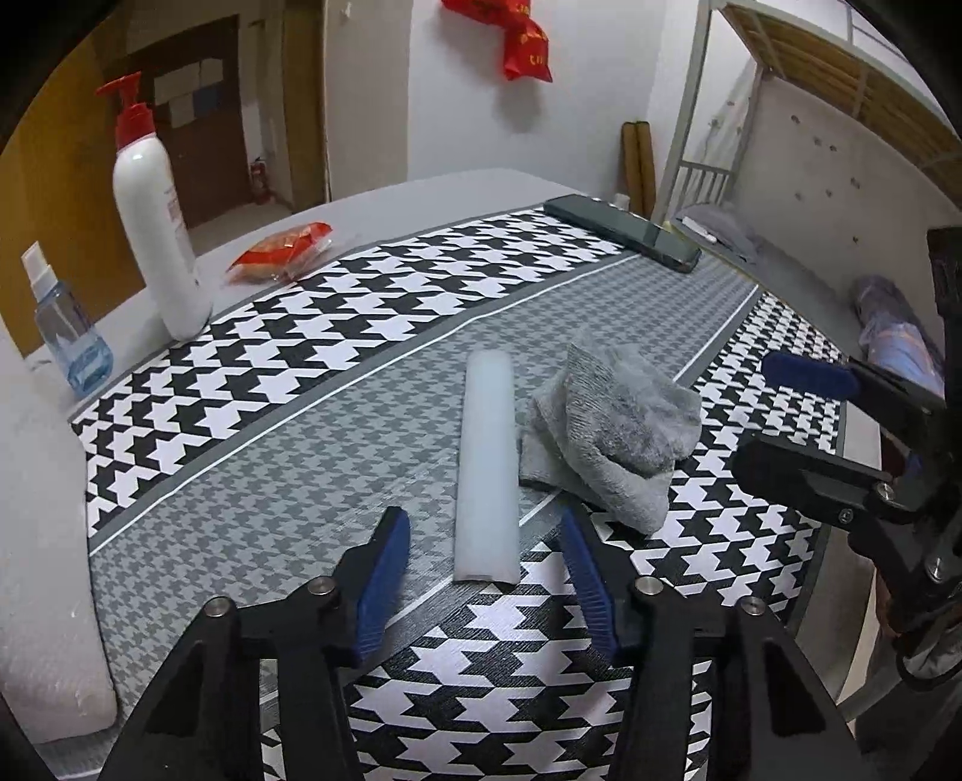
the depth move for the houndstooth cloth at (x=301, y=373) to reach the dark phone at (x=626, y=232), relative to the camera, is farther
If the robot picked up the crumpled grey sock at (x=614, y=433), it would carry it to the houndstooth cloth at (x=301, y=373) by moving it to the left in the frame.
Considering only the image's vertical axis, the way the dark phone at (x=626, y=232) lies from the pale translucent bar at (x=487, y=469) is up.
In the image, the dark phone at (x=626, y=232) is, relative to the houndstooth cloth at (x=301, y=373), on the right.
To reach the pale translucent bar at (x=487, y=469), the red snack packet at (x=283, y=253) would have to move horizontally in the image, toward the right.
